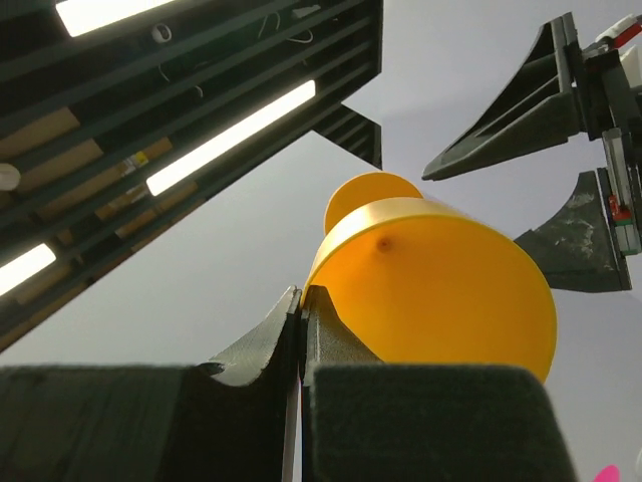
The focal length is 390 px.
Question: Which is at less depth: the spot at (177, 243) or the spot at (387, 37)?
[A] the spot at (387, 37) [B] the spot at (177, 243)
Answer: A

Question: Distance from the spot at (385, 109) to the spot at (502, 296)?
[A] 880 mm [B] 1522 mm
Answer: A

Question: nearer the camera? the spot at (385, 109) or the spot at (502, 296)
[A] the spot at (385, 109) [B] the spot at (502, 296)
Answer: B

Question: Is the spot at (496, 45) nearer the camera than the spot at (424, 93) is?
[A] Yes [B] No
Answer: A

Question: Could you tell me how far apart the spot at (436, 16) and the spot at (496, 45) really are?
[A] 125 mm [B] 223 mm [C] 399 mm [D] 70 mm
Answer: A

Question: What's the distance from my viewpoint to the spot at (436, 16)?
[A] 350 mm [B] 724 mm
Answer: B

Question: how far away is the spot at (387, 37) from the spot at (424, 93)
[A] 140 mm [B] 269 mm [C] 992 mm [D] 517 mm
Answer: A

